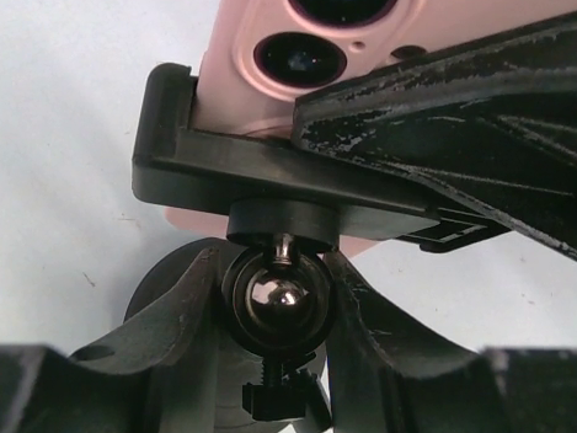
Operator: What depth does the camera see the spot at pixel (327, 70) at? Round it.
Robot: 3 inches
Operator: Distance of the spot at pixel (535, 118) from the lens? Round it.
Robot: 3 inches
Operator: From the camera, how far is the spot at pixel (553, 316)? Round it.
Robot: 13 inches
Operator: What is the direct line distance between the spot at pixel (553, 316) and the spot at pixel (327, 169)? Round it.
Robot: 11 inches
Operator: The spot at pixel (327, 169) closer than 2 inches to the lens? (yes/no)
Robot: no
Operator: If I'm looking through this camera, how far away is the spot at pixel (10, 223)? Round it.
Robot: 10 inches
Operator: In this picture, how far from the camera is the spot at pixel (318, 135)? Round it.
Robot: 4 inches
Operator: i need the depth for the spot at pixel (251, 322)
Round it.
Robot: 4 inches
